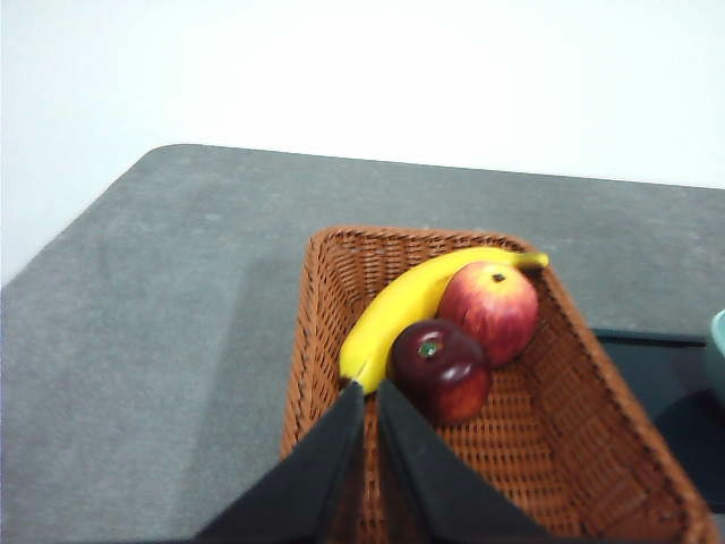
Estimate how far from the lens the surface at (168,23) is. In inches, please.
25.4

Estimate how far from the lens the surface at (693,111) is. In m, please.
0.732

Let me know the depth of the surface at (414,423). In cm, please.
9.9

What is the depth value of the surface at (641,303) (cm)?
49.9

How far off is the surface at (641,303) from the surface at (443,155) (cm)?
36.2

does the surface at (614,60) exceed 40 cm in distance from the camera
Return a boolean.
true

